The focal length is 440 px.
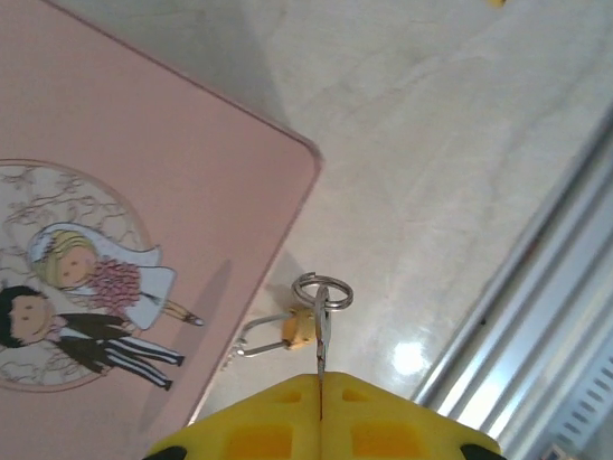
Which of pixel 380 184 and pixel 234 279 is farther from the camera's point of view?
pixel 380 184

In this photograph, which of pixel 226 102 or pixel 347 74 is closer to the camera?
pixel 226 102

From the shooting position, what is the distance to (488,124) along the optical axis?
31.7 cm

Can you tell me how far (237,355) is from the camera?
32.1cm

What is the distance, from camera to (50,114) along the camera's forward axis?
0.691 feet

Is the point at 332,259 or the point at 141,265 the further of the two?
the point at 332,259

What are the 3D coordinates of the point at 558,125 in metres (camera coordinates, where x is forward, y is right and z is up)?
(0.323, 0.189, 0.078)

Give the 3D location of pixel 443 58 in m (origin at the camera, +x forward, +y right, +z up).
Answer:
(0.308, 0.097, 0.121)

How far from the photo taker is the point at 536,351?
0.346 meters

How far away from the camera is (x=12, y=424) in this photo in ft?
0.748

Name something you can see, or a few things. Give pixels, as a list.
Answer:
- key (320, 337)

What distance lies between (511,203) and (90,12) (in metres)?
0.321

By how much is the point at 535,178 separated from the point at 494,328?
0.120 m

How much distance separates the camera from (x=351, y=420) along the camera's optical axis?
0.070m

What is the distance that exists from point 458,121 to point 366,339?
0.175m

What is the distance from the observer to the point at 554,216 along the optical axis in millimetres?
333

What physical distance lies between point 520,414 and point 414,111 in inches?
10.17

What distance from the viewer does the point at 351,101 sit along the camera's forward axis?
0.306m
